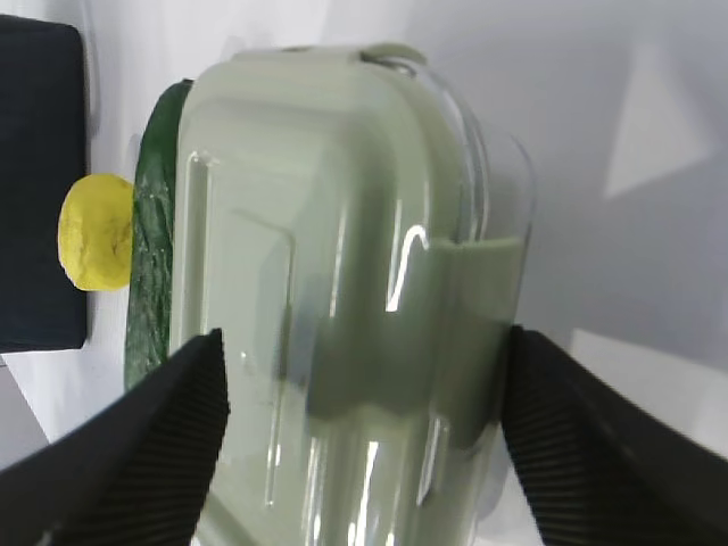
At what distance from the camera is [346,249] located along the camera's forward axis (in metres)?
0.10

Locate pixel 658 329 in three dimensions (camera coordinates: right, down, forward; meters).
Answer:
(0.064, 0.017, 0.123)

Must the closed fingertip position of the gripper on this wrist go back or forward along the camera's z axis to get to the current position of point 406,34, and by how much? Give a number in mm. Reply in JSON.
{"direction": "forward", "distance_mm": 49}

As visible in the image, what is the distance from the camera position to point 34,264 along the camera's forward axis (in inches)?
14.99

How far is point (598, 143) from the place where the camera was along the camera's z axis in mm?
129

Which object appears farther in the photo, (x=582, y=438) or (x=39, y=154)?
(x=39, y=154)

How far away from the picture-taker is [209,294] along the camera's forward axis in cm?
14.6

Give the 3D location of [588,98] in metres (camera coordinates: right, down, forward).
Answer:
(0.052, -0.036, 0.130)

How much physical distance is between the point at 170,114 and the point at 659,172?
0.577 feet

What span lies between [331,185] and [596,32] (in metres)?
0.07

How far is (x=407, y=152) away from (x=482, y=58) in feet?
0.22

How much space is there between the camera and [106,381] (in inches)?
16.07

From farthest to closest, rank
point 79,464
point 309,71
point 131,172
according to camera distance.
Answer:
1. point 131,172
2. point 309,71
3. point 79,464

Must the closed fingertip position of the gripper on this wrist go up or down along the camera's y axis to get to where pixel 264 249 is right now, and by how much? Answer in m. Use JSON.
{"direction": "up", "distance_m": 0.026}

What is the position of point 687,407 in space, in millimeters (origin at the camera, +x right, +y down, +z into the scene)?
(69, 33, 120)

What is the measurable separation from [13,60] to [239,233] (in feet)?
1.05

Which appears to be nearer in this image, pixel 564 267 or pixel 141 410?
pixel 141 410

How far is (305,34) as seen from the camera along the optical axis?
206 millimetres

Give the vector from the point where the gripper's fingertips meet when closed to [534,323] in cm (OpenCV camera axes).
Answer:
(4.5, -0.7, 2.5)

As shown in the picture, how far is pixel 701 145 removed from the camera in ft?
0.37

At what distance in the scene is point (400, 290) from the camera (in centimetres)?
10.1

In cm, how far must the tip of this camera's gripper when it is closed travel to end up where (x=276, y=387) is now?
1.9

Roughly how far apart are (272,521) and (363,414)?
0.04 metres

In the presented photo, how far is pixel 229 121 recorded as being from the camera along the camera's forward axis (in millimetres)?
130

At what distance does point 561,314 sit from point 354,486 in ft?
0.22

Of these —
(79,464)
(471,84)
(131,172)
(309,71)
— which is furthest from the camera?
(131,172)

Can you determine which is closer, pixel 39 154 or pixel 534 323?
pixel 534 323
